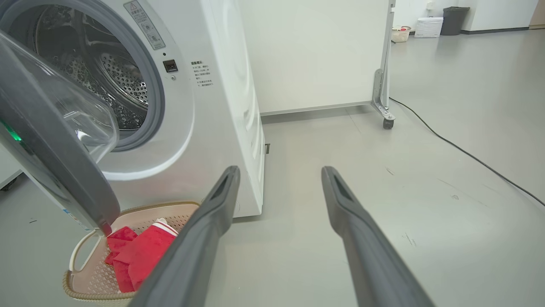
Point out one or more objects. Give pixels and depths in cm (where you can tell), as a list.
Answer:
- black cable (460, 149)
- clothes (141, 251): 44.2 cm
- basket (170, 212): 55.2 cm
- perforated steel drum (123, 80): 69.5 cm
- machine (213, 128): 43.9 cm
- door (55, 171)

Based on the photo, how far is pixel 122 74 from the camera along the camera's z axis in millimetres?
682

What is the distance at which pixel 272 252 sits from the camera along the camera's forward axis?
0.553 m

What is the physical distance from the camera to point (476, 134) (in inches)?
32.77

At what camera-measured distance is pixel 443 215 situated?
0.570 meters

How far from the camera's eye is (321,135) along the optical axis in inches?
38.64

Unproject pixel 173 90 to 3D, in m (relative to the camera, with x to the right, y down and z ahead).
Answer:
(-0.193, -0.152, 0.406)

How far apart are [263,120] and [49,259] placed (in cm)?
103.2

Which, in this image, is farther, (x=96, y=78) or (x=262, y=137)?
(x=262, y=137)

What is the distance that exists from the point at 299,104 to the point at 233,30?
1.818 feet

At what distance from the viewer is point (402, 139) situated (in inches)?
34.69

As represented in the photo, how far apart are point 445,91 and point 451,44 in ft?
4.652

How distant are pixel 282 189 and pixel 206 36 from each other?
0.511m

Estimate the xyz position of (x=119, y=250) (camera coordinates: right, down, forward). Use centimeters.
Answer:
(-36.5, 19.4, 48.5)

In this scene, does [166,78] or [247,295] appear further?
[247,295]

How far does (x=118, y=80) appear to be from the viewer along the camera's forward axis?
689 mm

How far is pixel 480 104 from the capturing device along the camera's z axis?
1.017 metres

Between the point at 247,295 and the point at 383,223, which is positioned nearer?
the point at 247,295
